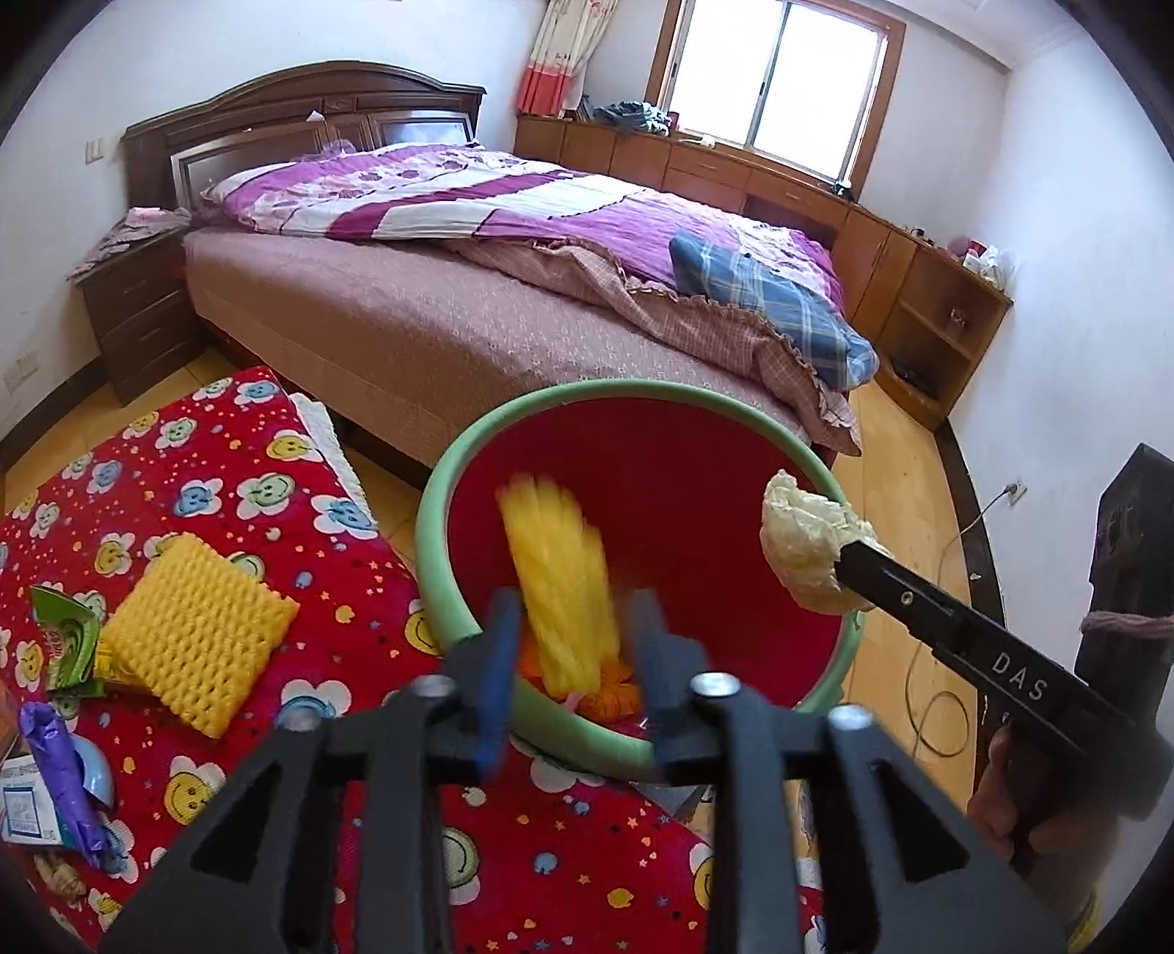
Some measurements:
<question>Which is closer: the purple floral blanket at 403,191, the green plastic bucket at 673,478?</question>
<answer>the green plastic bucket</answer>
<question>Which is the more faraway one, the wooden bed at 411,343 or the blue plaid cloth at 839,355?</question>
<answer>The wooden bed is further away.</answer>
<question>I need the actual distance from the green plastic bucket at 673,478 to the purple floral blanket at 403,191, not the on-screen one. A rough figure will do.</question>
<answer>The distance is about 53 in.</answer>
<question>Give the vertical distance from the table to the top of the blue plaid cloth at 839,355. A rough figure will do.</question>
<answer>It reaches 1 in.</answer>
